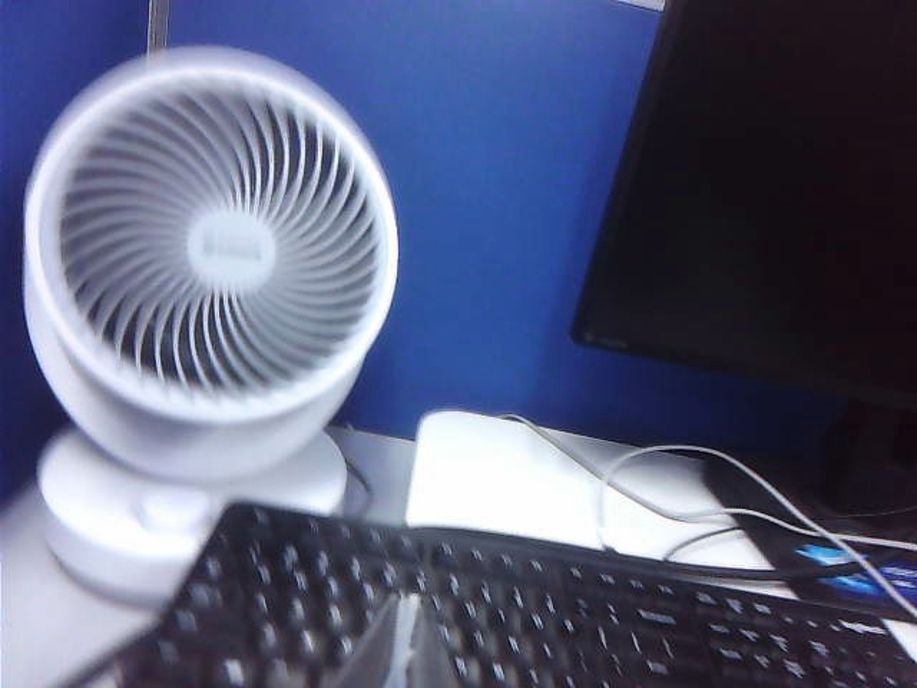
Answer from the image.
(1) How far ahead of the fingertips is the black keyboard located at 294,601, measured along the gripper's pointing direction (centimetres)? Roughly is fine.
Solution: 17 centimetres
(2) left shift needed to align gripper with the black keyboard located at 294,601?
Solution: yes
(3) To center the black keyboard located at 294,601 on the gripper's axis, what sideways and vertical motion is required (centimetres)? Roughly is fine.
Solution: left: 9 centimetres / down: 21 centimetres
